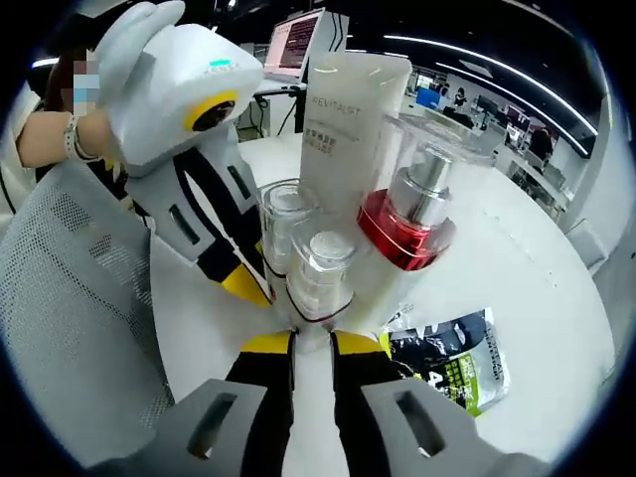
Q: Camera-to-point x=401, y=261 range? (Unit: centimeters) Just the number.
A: 7.1
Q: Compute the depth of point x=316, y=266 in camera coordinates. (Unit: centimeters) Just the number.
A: 7.8
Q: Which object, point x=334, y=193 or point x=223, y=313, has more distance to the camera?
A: point x=223, y=313
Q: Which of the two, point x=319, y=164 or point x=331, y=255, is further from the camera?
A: point x=319, y=164
